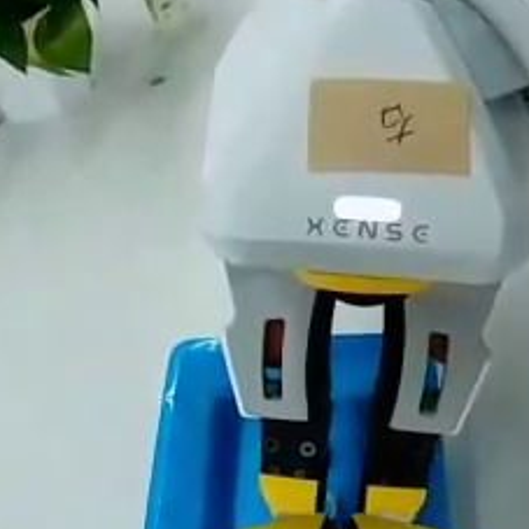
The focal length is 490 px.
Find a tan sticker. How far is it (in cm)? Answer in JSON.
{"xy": [385, 127], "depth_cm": 7.7}
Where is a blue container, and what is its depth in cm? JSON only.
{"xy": [203, 476], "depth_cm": 22.7}
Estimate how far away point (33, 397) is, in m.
0.27
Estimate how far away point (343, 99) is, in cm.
7.8
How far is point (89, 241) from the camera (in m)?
0.34
